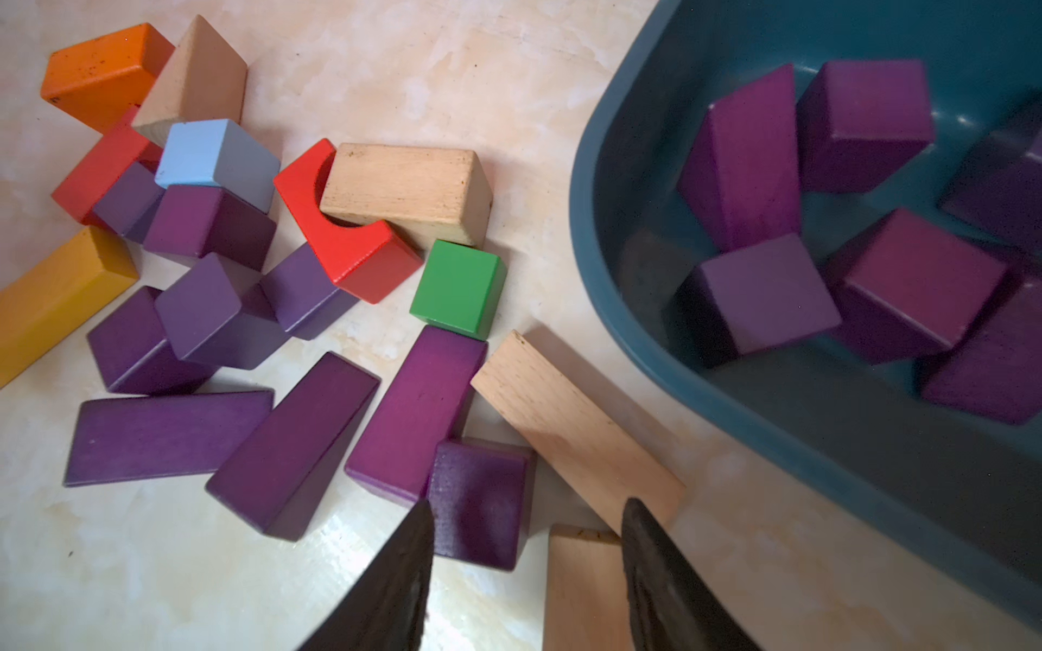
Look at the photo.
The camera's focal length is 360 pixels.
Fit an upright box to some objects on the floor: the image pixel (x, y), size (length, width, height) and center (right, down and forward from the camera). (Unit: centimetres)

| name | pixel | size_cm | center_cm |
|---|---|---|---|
| orange wooden block | [368, 262] | [5.9, 2.9, 2.8] | [-7.2, -3.9, 15.5] |

